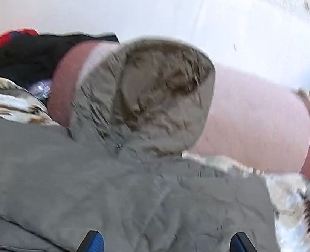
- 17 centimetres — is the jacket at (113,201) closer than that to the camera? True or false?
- false
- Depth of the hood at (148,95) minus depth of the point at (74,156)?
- 21 centimetres
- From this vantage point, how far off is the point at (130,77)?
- 47 centimetres
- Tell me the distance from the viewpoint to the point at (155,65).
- 48 centimetres
